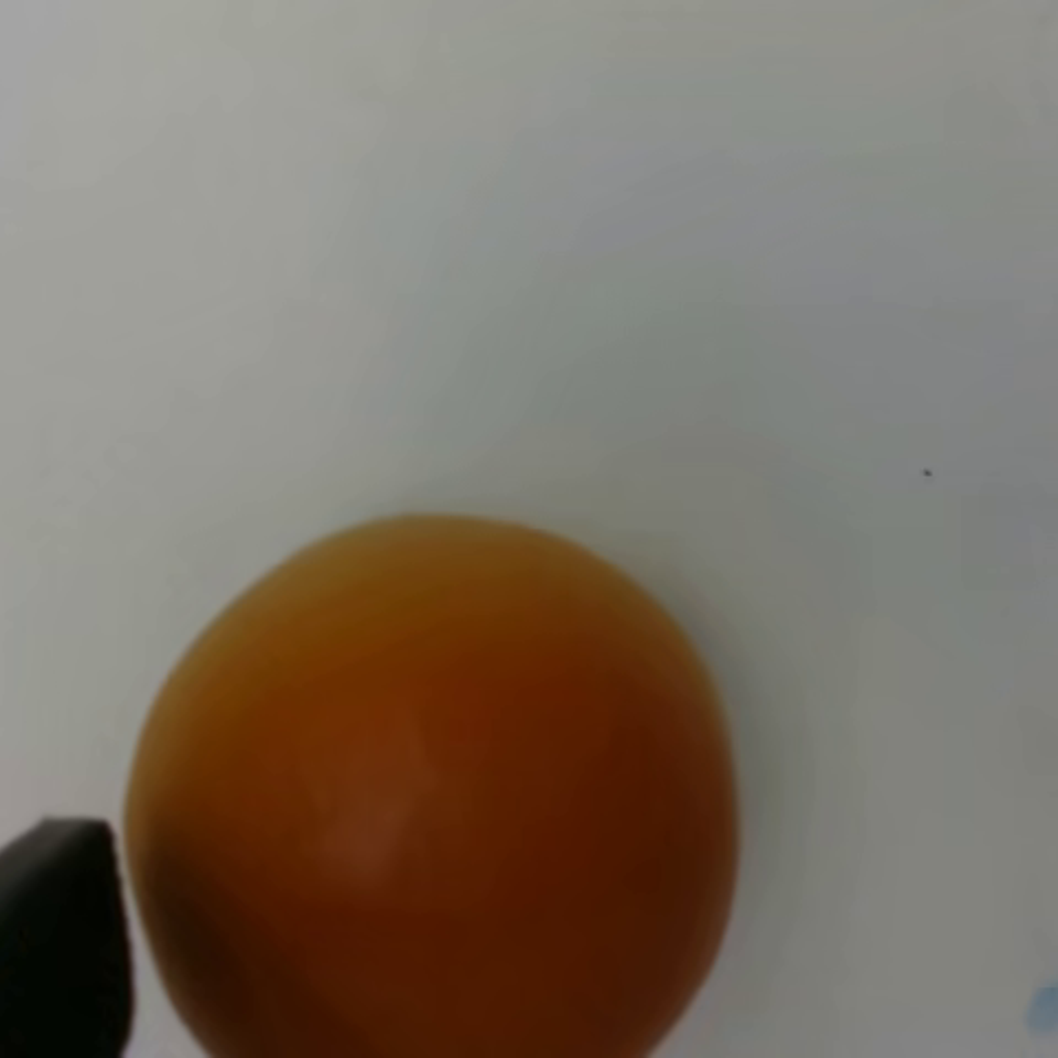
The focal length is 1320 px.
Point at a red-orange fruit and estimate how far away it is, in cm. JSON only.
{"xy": [433, 781], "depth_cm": 11.8}
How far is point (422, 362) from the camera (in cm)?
16.2
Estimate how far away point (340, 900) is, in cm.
11.7
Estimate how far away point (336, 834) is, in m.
0.12
